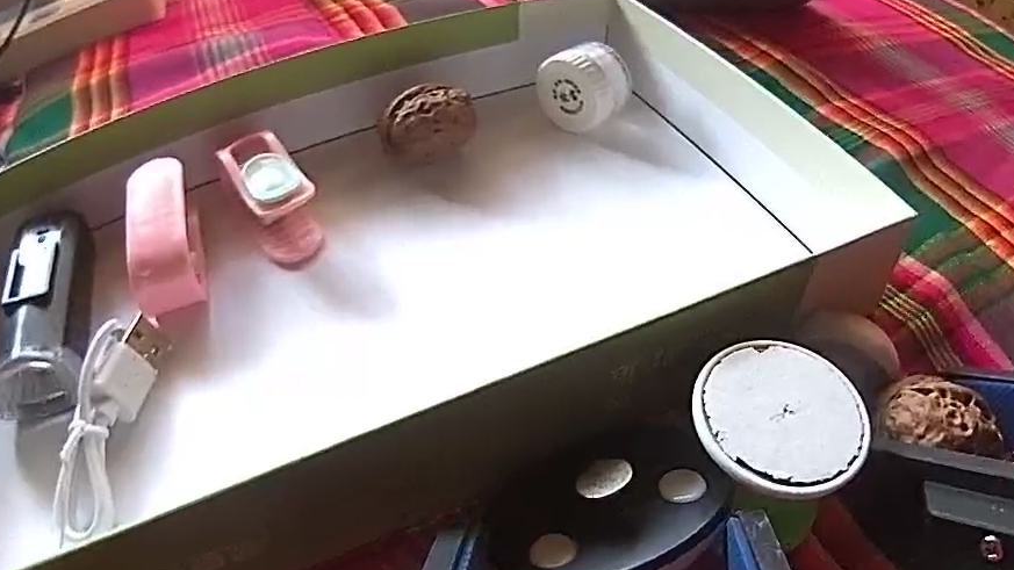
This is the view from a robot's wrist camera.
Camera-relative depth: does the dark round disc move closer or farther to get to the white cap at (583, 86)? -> farther
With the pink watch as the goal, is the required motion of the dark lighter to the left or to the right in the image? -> right
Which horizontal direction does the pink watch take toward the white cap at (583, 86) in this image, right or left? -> right
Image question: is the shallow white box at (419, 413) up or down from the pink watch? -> down
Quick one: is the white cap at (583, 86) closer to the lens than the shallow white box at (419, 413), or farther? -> farther
